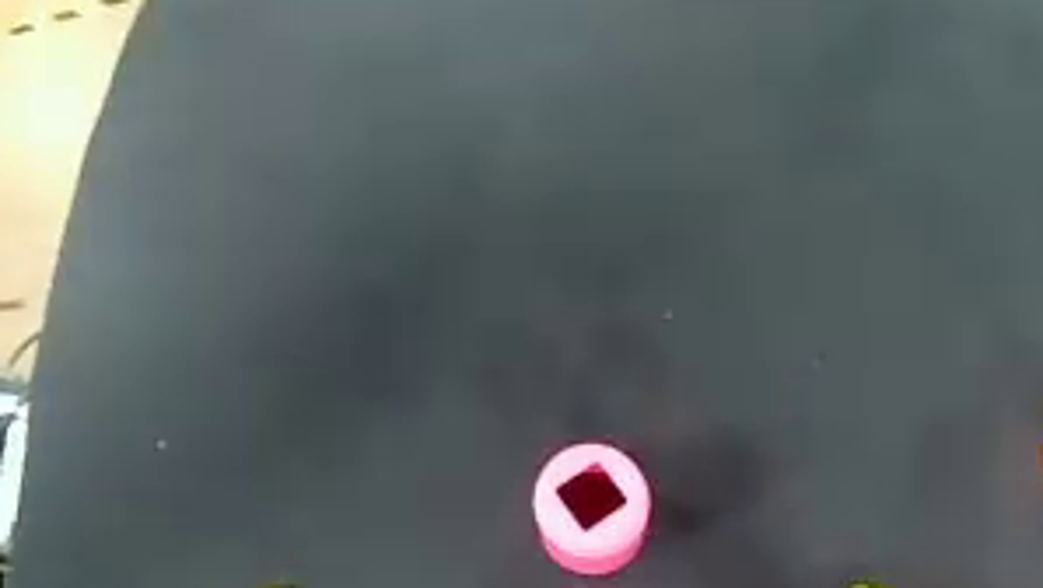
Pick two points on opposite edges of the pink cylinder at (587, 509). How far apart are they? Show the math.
Physical span ≈ 3.6 cm
Edges: (533, 509), (652, 509)
Apparent span = 652 − 533 = 119 px
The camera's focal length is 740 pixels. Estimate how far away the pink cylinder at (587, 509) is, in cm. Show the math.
Distance = focal length × physical span / apparent span = 740 × 3.6 / 119 = 22.4 cm
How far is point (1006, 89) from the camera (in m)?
0.358
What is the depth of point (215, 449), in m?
0.282
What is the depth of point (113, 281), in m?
0.315
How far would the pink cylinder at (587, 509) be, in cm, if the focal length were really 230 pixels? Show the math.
Distance = focal length × physical span / apparent span = 230 × 3.6 / 119 = 7.0 cm
